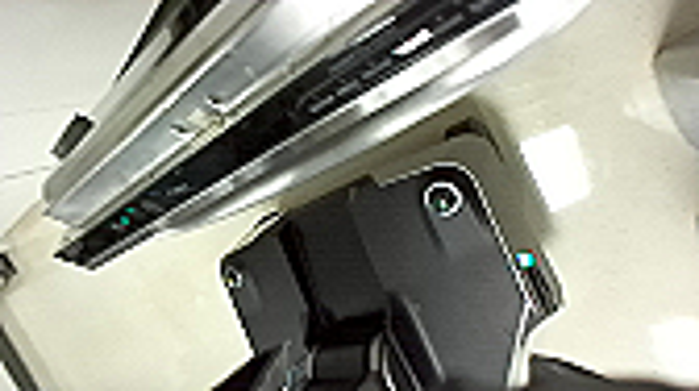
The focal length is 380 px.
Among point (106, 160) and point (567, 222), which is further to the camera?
point (567, 222)

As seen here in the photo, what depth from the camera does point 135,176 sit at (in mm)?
306

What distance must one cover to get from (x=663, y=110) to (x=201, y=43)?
788 mm

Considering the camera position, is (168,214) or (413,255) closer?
(168,214)

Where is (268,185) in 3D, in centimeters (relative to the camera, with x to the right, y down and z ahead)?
(-7.4, -1.0, 34.5)

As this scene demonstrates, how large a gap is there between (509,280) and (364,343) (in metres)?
0.27

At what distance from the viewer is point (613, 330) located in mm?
787

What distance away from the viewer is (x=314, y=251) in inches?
31.82

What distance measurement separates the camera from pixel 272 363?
0.383ft

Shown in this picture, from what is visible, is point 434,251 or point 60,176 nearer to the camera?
point 60,176

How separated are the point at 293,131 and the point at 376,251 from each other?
454mm

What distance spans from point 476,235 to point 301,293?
39.5cm

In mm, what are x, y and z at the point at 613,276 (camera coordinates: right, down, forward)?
(540, 166, 764)

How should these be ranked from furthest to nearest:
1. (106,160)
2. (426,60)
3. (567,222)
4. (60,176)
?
1. (567,222)
2. (60,176)
3. (106,160)
4. (426,60)

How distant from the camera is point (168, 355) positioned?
1592mm

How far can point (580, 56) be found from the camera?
0.69m

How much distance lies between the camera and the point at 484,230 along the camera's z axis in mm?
568

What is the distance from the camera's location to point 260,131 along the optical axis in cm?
25.2

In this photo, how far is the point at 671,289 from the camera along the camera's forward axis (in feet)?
2.37

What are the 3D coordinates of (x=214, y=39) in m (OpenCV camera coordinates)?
(-0.073, -0.085, 0.204)

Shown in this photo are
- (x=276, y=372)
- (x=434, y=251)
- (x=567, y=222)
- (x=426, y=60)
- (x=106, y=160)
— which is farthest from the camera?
(x=567, y=222)

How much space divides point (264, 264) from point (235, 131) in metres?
0.63

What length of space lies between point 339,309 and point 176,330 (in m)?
1.03
